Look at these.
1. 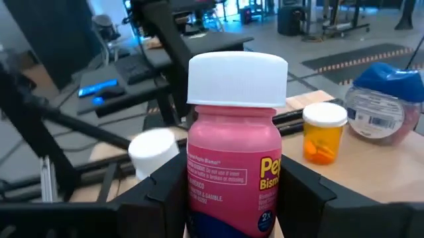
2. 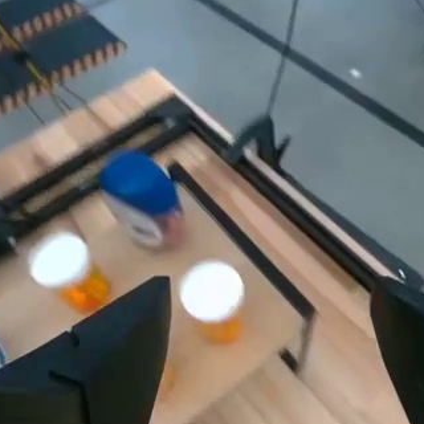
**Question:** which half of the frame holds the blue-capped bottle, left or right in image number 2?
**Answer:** Left

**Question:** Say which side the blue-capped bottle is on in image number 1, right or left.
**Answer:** Right

